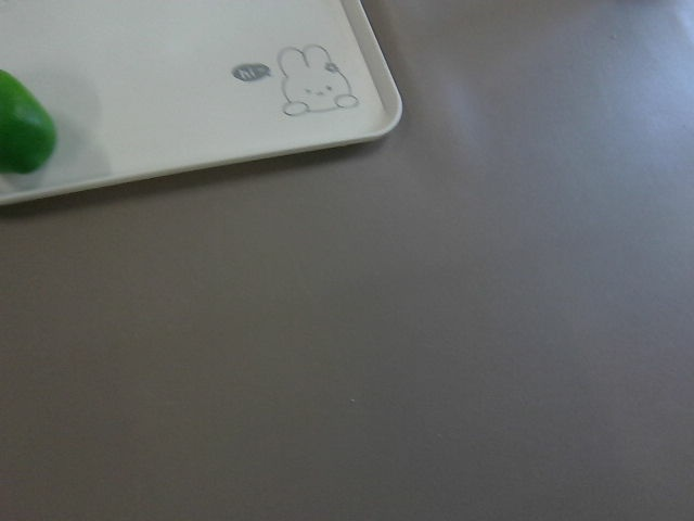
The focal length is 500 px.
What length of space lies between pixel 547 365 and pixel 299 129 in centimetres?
24.4

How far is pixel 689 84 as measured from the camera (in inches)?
19.74

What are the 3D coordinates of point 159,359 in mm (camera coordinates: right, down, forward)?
(-109, 56, 294)

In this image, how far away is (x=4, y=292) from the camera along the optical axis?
0.287 metres

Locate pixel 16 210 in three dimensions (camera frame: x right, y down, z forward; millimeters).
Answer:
(-200, -32, 305)

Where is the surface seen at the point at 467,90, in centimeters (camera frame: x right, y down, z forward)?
(10.2, -14.6, 42.6)

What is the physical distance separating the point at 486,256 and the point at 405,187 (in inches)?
3.11

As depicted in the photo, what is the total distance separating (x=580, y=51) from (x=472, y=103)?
0.481ft

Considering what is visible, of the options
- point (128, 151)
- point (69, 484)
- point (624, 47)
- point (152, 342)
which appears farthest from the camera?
point (624, 47)

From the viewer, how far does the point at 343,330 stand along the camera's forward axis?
12.88 inches

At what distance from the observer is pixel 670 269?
409mm

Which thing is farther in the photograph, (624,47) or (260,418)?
(624,47)

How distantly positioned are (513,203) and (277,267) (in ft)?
0.637

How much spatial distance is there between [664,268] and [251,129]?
1.129 ft

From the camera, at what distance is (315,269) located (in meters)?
0.337

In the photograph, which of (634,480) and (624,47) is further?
(624,47)

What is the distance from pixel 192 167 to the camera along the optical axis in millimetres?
333

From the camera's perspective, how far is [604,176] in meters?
0.428

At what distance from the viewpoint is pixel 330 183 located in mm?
363

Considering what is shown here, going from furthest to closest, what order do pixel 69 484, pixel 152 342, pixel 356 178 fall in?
1. pixel 356 178
2. pixel 152 342
3. pixel 69 484

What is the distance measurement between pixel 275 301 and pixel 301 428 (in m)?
0.079

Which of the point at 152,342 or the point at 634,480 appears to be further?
the point at 634,480

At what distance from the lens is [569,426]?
34.2 cm
